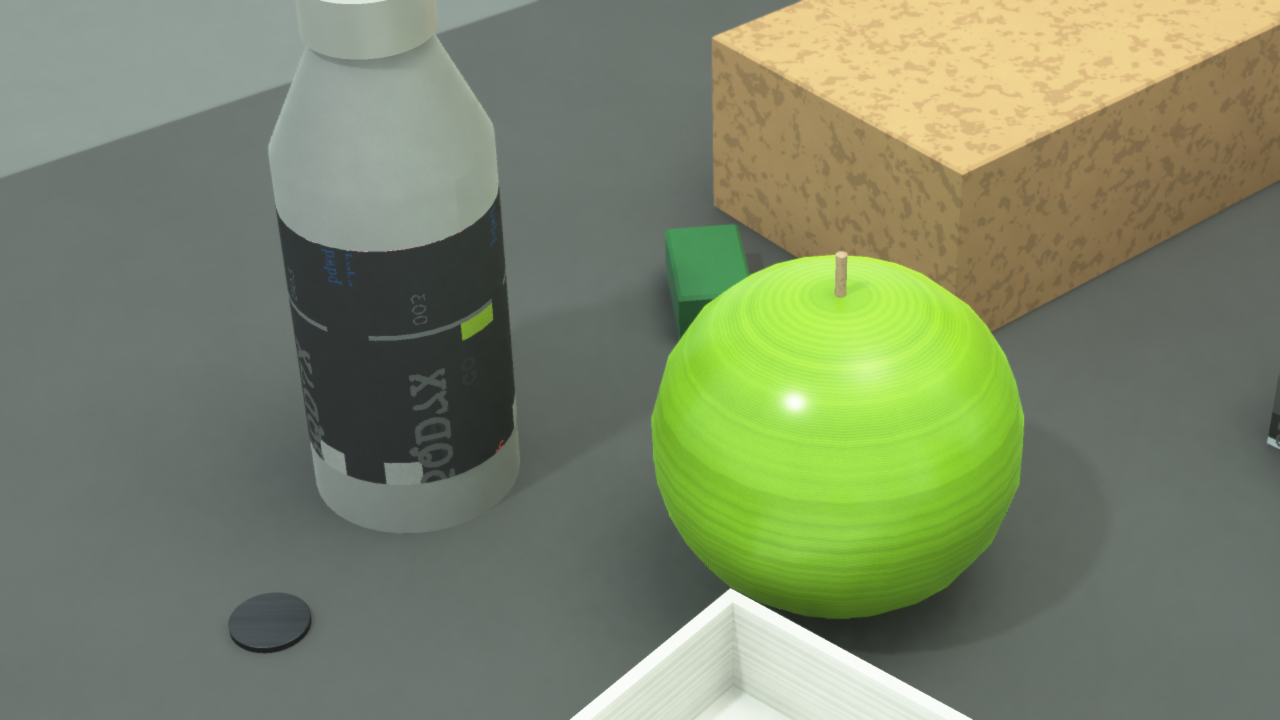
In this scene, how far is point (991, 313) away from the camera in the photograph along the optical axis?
0.591m

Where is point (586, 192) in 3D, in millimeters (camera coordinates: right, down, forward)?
(-16, -50, 661)

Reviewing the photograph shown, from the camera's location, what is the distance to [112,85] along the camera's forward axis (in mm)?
2458

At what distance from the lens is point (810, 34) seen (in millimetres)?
617

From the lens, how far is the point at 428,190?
0.483 m

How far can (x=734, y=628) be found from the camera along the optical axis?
0.475 m

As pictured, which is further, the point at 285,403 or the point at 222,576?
the point at 285,403

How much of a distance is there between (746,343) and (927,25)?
0.182 m

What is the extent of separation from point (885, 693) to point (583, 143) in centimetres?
27.8

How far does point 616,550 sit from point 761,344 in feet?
0.268

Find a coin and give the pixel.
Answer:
(270, 622)

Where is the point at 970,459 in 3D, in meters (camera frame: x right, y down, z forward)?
(0.069, 0.021, 0.466)

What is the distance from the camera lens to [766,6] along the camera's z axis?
75.6 centimetres

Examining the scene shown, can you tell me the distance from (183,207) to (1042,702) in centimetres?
30.9

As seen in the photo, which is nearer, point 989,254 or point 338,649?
point 338,649

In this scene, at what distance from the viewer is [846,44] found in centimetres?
61.2

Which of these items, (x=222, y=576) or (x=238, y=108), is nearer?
(x=222, y=576)

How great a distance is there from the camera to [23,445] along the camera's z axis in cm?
56.8
